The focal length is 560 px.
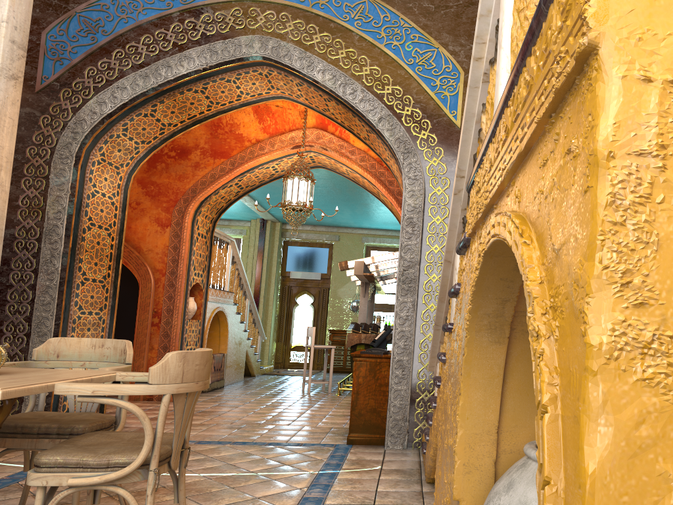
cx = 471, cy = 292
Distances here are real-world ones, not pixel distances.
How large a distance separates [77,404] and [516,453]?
11.1 feet

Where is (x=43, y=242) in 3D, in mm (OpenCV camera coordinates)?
(-4612, -541, 6023)

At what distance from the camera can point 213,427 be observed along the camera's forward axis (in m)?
7.10

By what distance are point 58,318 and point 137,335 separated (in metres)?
3.23

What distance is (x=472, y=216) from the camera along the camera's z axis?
2175 mm

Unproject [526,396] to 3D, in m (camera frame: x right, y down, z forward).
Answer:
(0.22, 0.41, 2.21)

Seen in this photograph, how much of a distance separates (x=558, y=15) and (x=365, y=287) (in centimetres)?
1140

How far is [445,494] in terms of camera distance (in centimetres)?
282

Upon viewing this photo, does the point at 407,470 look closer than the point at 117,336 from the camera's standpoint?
Yes

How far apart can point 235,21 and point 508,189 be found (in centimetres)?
642

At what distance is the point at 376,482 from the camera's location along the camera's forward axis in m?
4.87

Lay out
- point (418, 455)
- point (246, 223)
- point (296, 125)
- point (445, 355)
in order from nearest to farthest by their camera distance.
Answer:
point (445, 355) → point (418, 455) → point (296, 125) → point (246, 223)

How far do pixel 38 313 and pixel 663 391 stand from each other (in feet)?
23.4

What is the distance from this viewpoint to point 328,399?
10361mm

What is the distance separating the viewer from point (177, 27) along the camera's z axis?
252 inches

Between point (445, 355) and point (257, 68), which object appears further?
point (257, 68)

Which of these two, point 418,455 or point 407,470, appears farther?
point 418,455

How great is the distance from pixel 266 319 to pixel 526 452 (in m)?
16.0

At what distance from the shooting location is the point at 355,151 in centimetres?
969

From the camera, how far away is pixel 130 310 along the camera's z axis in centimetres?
993

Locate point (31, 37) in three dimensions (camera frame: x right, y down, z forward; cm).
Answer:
(-495, -284, 623)

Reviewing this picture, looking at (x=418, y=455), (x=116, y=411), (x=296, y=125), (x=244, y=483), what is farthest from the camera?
(x=296, y=125)

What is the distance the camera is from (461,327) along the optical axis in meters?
2.54
